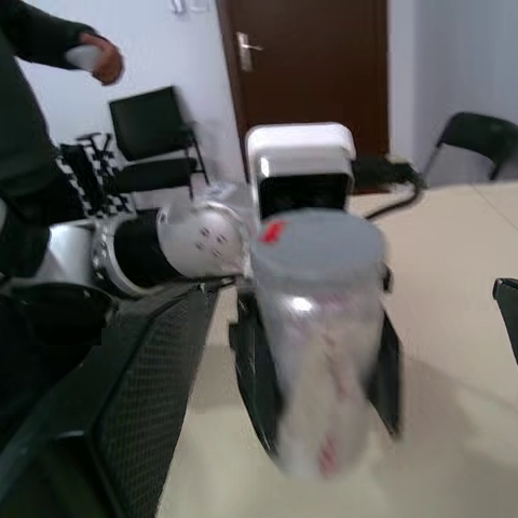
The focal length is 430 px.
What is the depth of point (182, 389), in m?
0.08
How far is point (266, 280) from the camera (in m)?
0.15
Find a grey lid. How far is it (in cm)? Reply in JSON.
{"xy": [319, 245], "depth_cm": 15.3}
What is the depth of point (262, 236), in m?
0.16
